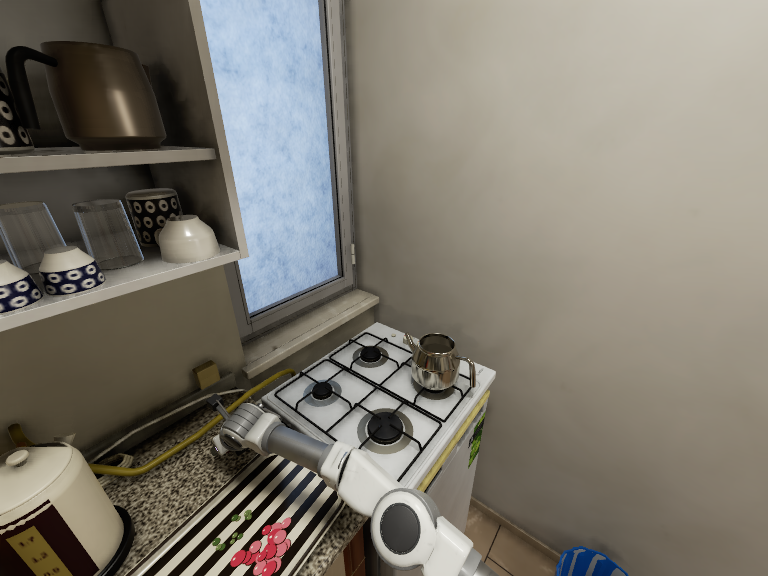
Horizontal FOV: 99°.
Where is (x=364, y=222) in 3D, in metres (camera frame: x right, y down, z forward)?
(-0.081, -0.272, 1.366)

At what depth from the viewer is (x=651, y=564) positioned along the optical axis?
43.02 inches

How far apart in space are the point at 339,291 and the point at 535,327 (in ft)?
2.59

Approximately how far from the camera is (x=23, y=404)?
2.119 feet

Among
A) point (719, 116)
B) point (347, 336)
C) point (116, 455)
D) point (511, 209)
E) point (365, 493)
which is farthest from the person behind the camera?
point (347, 336)

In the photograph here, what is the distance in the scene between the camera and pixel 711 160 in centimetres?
69.3

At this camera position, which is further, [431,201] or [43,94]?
[431,201]

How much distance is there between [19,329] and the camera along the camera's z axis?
0.61m

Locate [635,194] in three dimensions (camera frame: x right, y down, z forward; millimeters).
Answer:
(604, -225, 790)

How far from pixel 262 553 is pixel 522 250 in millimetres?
968

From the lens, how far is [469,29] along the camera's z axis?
34.94 inches

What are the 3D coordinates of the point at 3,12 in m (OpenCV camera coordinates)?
(-0.581, -0.421, 0.502)

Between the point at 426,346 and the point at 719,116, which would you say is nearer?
the point at 719,116

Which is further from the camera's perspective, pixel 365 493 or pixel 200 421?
pixel 200 421

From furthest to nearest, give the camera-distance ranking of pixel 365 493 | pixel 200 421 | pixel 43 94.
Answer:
pixel 200 421 → pixel 43 94 → pixel 365 493

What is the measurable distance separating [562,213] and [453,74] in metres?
0.51

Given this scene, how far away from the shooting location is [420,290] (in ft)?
4.28

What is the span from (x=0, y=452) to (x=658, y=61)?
154.3 centimetres

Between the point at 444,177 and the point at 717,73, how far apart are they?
0.63m

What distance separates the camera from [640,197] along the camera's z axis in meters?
0.79

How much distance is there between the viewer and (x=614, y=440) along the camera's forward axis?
1027 millimetres

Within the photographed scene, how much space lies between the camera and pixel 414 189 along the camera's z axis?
1.16 meters

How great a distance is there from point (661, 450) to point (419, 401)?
0.71 meters
